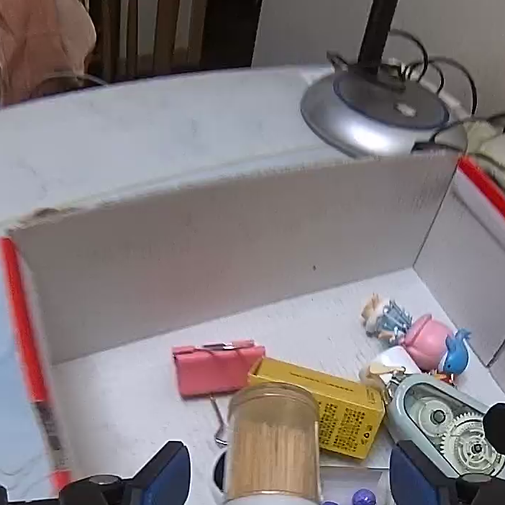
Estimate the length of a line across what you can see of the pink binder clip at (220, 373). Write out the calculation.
Real size ≈ 3.0 cm
Endpoints: (217, 343), (223, 395)
Size in the image = √((223 − 217)² + (395 − 343)²) = 52 px
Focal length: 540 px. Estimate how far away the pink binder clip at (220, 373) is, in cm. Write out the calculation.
Depth = focal length × real size ÷ size in the image = 540 × 3.0 ÷ 52 = 31.2 cm
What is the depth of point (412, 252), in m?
0.389
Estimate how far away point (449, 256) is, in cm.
36.5
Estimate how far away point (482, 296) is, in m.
0.343
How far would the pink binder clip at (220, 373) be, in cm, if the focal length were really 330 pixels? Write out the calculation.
Depth = focal length × real size ÷ size in the image = 330 × 3.0 ÷ 52 = 19.0 cm
